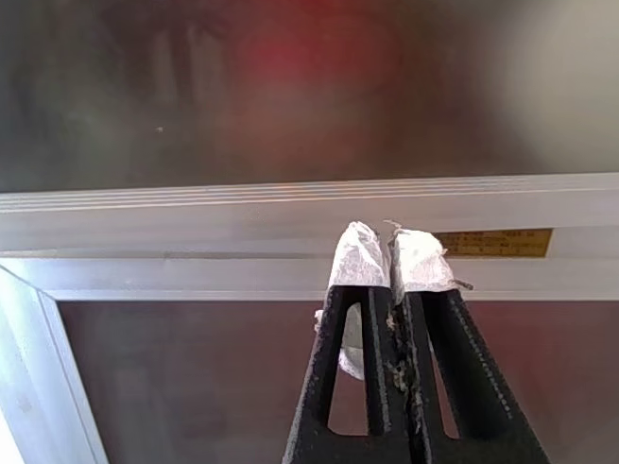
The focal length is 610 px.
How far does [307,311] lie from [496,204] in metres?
0.141

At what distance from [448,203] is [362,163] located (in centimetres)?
5.4

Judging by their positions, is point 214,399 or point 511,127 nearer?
point 511,127

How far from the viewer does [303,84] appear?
0.327 metres

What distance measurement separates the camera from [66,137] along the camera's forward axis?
344mm

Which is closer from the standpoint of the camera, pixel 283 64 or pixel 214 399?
pixel 283 64

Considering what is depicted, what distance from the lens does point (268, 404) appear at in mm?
445

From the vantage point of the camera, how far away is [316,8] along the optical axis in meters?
0.307

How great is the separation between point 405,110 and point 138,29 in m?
0.143

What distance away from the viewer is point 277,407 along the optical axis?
447 mm

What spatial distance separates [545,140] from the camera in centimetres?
33.8

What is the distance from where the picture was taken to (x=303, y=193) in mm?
352

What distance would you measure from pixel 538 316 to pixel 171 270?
239 mm

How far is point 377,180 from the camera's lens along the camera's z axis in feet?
1.160

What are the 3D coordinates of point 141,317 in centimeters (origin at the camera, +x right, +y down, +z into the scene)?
(-10.8, 5.6, 39.3)

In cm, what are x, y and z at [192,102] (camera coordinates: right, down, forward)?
(-6.2, -6.9, 33.4)

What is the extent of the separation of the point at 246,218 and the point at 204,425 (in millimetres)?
193

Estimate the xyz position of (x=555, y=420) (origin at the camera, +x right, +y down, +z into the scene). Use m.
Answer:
(0.191, 0.146, 0.454)

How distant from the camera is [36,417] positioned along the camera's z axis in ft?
1.472

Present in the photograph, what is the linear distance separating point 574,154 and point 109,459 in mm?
411
